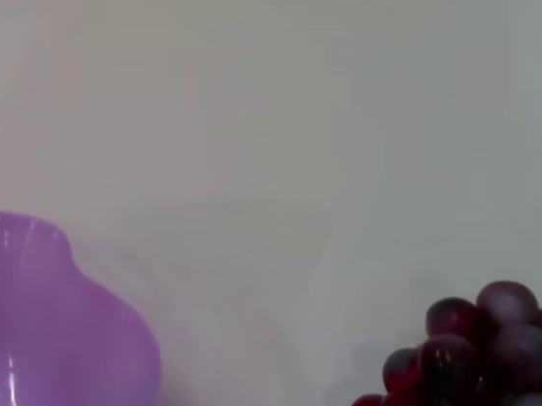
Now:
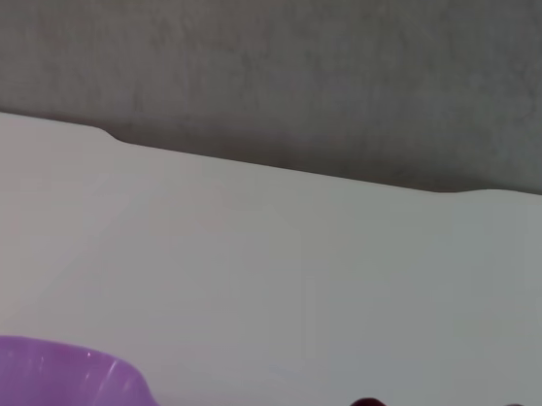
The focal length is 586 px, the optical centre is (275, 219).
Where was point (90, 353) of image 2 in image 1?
[0, 215]
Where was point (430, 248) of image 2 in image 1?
[407, 48]
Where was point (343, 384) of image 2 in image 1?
[304, 214]
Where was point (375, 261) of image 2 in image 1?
[343, 71]
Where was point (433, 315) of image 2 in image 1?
[406, 127]
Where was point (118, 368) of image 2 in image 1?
[36, 229]
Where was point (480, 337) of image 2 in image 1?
[456, 147]
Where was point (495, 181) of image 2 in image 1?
out of view
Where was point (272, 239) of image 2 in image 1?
[226, 56]
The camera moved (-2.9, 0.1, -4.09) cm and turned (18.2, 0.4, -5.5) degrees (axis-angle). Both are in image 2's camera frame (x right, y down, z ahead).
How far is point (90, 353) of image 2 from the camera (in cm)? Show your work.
In image 1: (0, 215)
Lens distortion: small
Corrected for the turn = (0, 215) rotated by (-18.2, -0.4, 5.5) degrees = (-24, 379)
Parallax in x = -24 − 90 = -114 px
Pixels from centre = -24 − 275 = -299 px
Depth = (focal length × move right − pixels from centre × move ahead) / parallax = (586 × (-2.9) − (-299) × (-4.09)) / (-114) = (-1699.4 − 1222.91) / (-114) = -2922.31 / (-114) = 25.6 cm
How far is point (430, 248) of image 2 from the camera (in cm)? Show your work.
In image 1: (407, 48)
Lens distortion: small
Corrected for the turn = (407, 48) rotated by (-18.2, -0.4, 5.5) degrees = (404, 251)
Parallax in x = 404 − 430 = -26 px
Pixels from centre = 404 − 275 = 129 px
Depth = (focal length × move right − pixels from centre × move ahead) / parallax = (586 × (-2.9) − 129 × (-4.09)) / (-26) = (-1699.4 − (-527.61)) / (-26) = -1171.79 / (-26) = 45.1 cm
